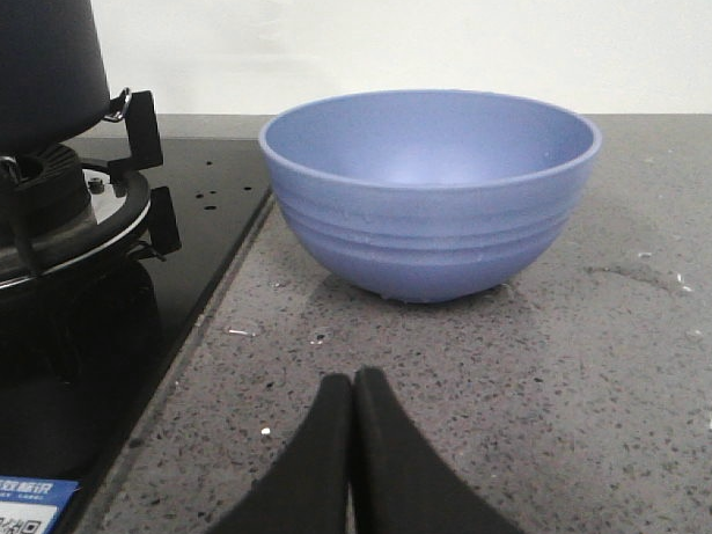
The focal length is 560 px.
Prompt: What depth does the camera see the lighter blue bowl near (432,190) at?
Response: 7.4 inches

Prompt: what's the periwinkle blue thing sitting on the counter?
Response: it's a bowl.

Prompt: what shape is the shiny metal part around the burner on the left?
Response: it's round, like a ring.

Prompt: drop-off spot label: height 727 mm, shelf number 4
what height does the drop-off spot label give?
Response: the label gives a height of 727 mm.

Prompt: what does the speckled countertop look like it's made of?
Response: stone, maybe granite

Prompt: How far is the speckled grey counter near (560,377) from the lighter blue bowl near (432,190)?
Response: 3.6 inches

